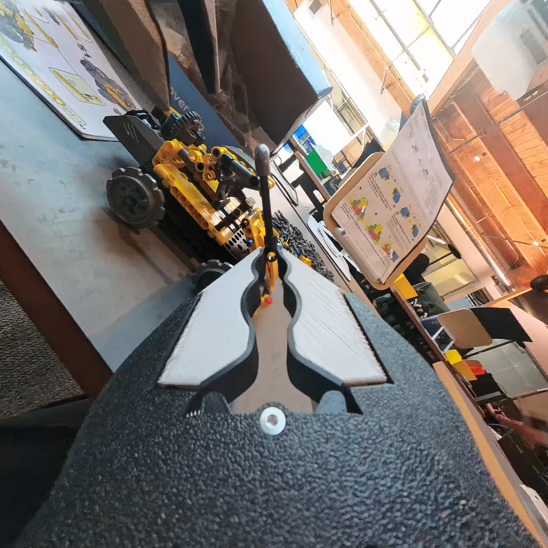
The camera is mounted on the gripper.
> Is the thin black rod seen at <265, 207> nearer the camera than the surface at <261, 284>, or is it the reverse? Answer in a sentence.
From the camera's viewpoint, the closer of the thin black rod seen at <265, 207> and the surface at <261, 284> is the thin black rod seen at <265, 207>.
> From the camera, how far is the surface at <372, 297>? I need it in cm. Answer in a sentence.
The surface at <372, 297> sits 216.5 cm from the camera.
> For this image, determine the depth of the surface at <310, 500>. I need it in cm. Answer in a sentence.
In camera coordinates, the surface at <310, 500> has a depth of 4.1 cm.
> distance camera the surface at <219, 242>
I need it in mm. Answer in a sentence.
The z-distance from the camera to the surface at <219, 242> is 184 mm.
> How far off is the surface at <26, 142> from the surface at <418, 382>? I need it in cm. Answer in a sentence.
The distance separating the surface at <418, 382> and the surface at <26, 142> is roughly 23.4 cm.
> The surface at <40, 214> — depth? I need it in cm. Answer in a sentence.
The range from the camera to the surface at <40, 214> is 12.5 cm.
